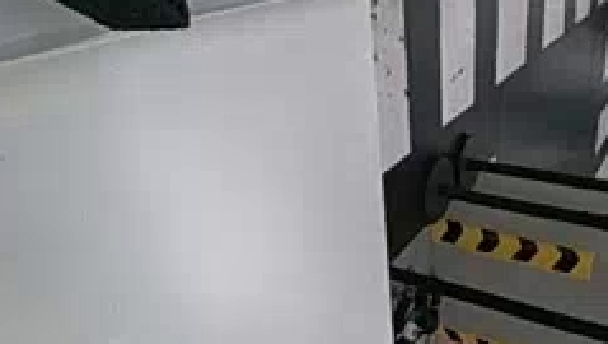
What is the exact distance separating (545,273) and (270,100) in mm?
2357

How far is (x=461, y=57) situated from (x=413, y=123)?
551 millimetres

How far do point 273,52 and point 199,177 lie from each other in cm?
13.5

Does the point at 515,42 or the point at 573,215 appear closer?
the point at 573,215

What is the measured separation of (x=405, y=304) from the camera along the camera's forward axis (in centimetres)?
259.8

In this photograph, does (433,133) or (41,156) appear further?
(433,133)

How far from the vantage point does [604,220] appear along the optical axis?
2.153 m

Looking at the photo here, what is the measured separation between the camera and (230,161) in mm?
503

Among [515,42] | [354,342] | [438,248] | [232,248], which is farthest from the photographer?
[515,42]

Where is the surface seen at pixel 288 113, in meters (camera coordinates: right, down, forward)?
(-0.013, -0.057, 0.552)

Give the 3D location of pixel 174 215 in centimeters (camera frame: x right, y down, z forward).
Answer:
(-10.2, 3.5, 46.5)

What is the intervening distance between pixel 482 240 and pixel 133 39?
7.888 ft

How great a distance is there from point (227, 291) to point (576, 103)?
5.289m

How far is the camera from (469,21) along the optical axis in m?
2.681

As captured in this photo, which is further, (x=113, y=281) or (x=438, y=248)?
(x=438, y=248)

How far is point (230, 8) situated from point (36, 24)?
0.131 m

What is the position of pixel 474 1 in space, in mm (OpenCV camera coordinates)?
(855, -859, 2696)

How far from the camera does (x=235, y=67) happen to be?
488 millimetres

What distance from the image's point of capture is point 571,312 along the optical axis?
2.438 m

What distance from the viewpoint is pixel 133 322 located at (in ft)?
1.480

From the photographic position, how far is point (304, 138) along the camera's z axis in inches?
22.74

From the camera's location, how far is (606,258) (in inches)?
92.05

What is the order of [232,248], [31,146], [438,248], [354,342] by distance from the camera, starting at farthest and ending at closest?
[438,248] → [354,342] → [232,248] → [31,146]
